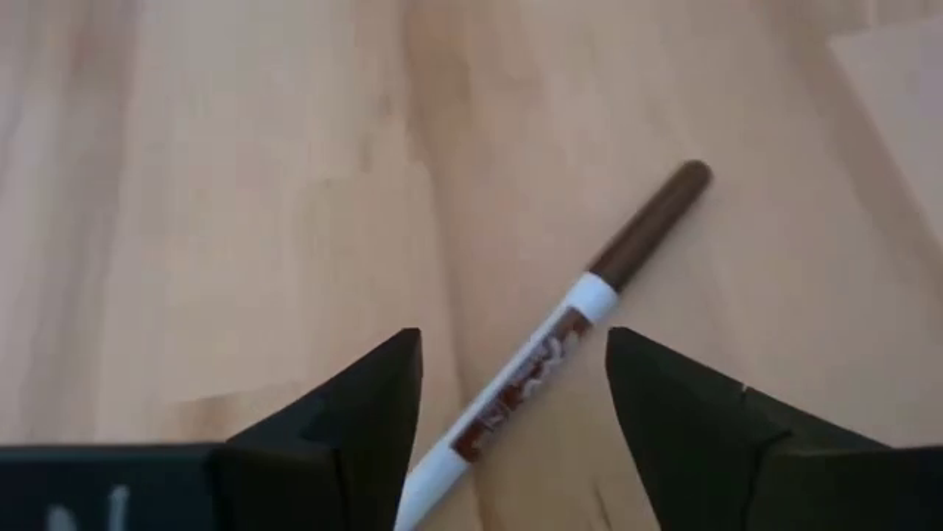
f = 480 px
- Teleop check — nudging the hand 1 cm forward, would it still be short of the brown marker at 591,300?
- Yes
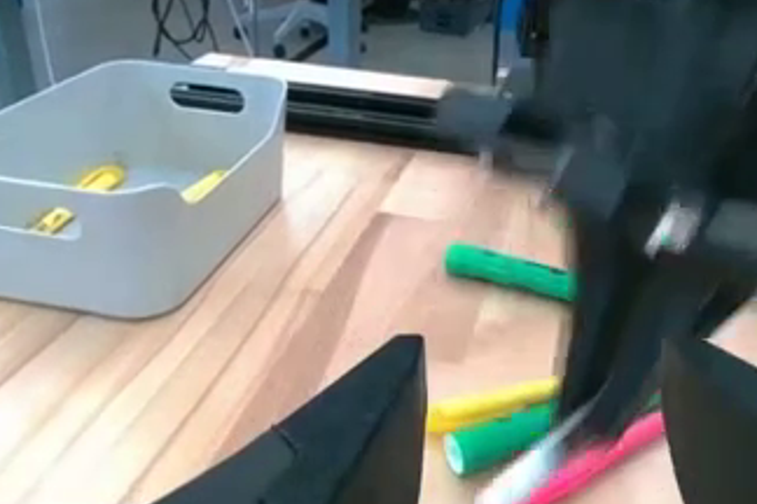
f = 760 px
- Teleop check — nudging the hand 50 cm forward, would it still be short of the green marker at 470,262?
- No
